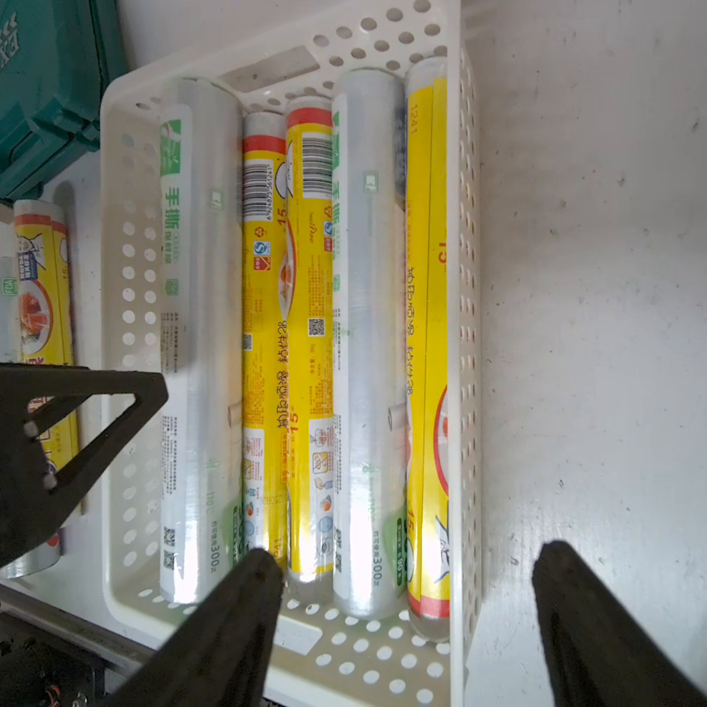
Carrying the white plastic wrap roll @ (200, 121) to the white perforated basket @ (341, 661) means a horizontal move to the right in the frame.
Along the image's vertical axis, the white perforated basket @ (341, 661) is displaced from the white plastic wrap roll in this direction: down.
